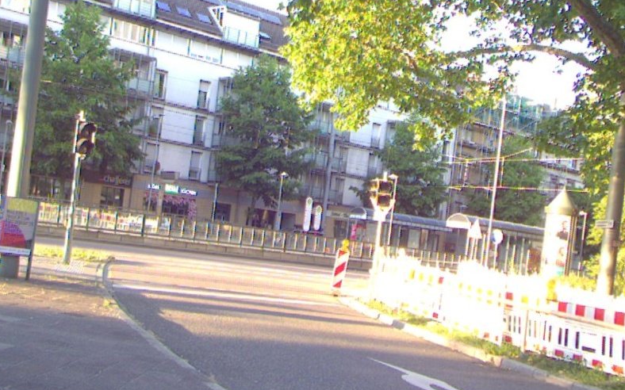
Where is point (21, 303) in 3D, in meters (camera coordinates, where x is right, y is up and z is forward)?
(-3.76, -1.35, 9.92)

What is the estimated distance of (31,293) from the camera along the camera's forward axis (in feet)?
36.4

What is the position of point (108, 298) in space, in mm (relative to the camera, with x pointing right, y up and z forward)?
(-3216, -1568, 12143)

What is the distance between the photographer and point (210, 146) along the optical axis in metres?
63.2

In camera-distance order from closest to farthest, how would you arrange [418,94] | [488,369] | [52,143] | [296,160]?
[488,369] → [418,94] → [52,143] → [296,160]

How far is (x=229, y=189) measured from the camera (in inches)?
2472

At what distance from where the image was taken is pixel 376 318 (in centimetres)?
1680

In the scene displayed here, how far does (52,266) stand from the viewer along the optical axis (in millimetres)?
17153

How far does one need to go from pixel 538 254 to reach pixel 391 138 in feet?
96.3

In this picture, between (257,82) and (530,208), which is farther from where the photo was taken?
(530,208)

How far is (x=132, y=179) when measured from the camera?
58.8m

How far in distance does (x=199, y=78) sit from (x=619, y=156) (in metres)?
45.6

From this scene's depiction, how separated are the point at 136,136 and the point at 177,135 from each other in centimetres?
1008

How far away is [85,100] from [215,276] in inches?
1389

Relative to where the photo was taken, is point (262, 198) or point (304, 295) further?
point (262, 198)

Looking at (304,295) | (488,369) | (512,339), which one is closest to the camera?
(488,369)

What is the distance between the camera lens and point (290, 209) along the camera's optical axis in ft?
223

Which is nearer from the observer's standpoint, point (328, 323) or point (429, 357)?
point (429, 357)

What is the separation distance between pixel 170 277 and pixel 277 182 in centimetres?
3923

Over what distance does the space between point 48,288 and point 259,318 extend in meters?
3.50

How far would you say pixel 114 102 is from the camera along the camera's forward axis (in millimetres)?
50476

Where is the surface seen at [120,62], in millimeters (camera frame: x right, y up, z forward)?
(-14420, 9502, 58726)

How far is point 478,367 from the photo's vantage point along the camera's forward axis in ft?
37.0
